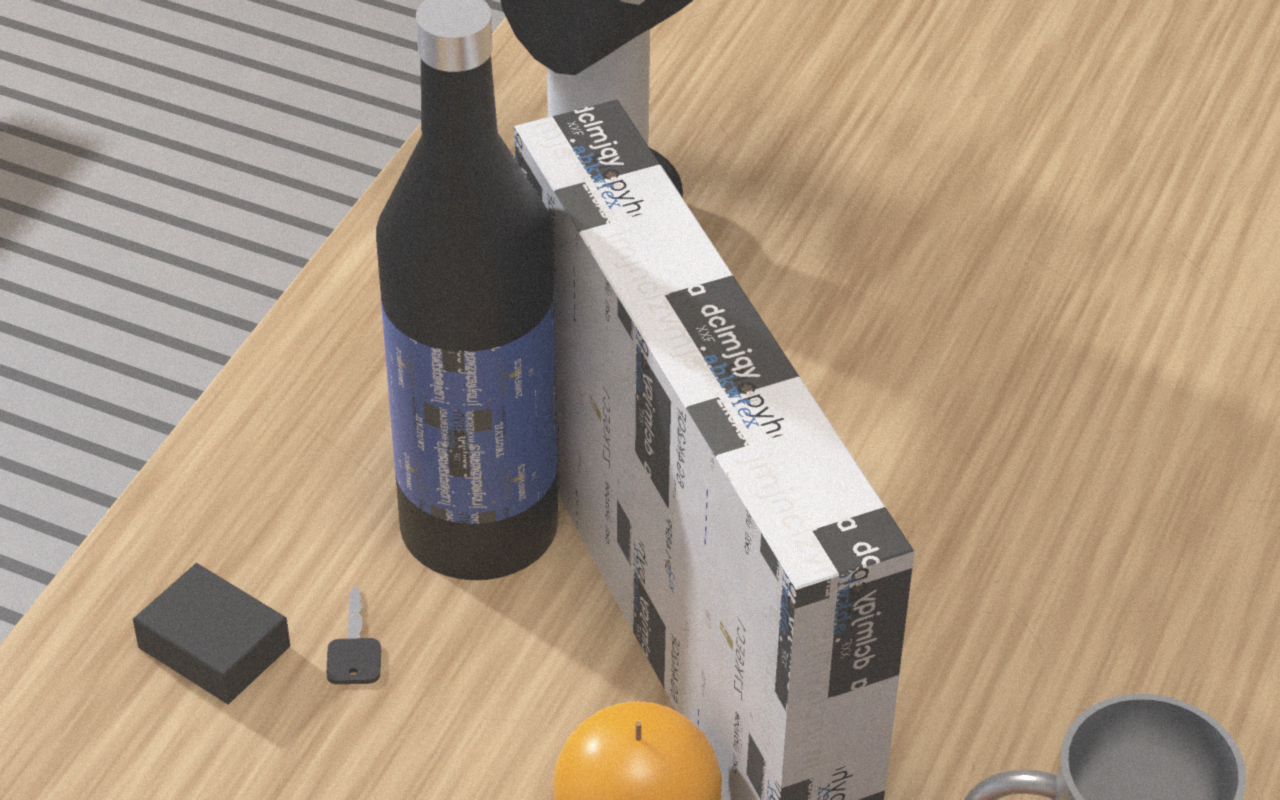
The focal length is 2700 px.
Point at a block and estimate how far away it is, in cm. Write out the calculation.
Location: (212, 633)
Edges: (157, 597), (267, 667)
Size in the image = √((267 - 157)² + (667 - 597)²) = 130 px
Actual size ≈ 6.0 cm
Depth = focal length · actual size / size in the image = 2700 · 6.0 / 130 = 124.6 cm
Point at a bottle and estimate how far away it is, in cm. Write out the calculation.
Location: (468, 321)
Edges: (380, 292), (553, 287)
Size in the image = √((553 - 380)² + (292 - 287)²) = 173 px
Actual size ≈ 7.4 cm
Depth = focal length · actual size / size in the image = 2700 · 7.4 / 173 = 115.5 cm
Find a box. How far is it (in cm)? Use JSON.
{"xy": [714, 481], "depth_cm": 106.1}
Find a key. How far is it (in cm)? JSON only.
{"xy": [354, 651], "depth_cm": 122.8}
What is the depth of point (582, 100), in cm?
133.7
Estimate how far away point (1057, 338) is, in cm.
138.0
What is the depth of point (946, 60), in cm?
154.0
